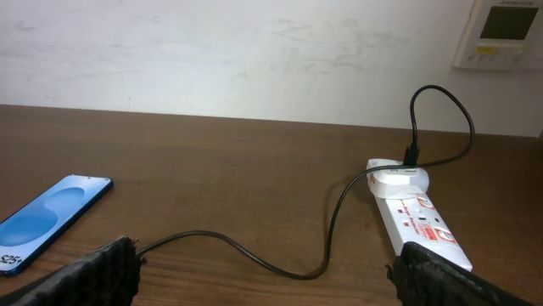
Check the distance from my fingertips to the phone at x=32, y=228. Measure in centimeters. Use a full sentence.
The phone at x=32, y=228 lies roughly 34.6 cm from the fingertips.
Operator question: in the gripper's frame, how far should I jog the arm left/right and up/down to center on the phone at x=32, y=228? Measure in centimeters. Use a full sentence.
The sideways and vertical offset from the gripper's axis to the phone at x=32, y=228 is 26.9 cm to the left and 13.5 cm down.
